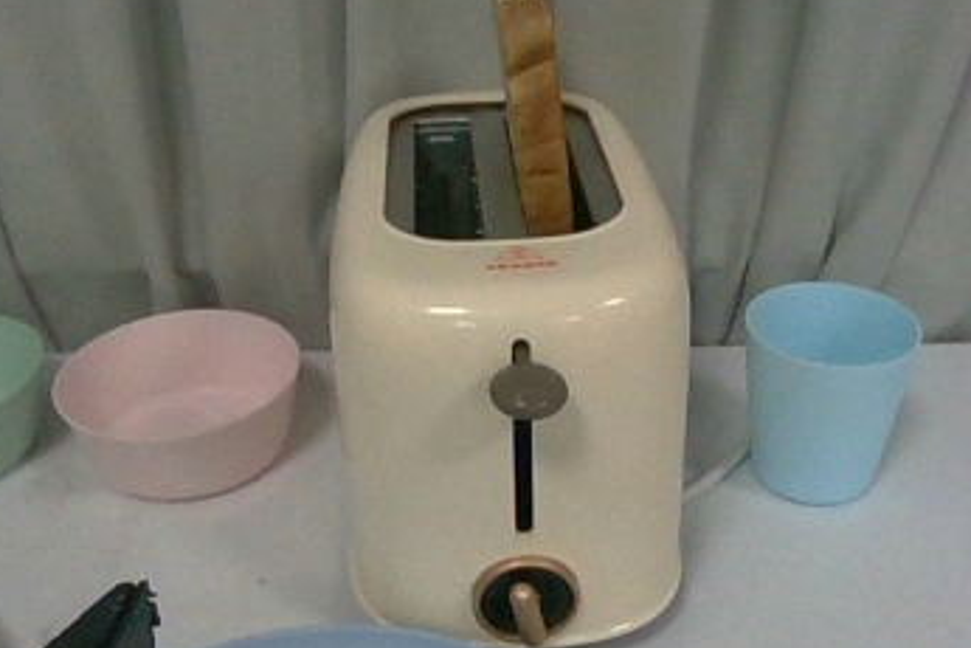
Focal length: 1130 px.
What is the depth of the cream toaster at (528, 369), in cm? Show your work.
True size ≈ 12.1 cm
Edge pixels: (337, 379), (688, 361)
Size in pixels = √((688 - 337)² + (379 - 361)²) = 351 px
Distance from the camera = focal length · true size / size in pixels = 1130 · 12.1 / 351 = 39.0 cm
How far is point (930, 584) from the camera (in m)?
0.471
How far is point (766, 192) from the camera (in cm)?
56.8
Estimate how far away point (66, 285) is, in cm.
61.3
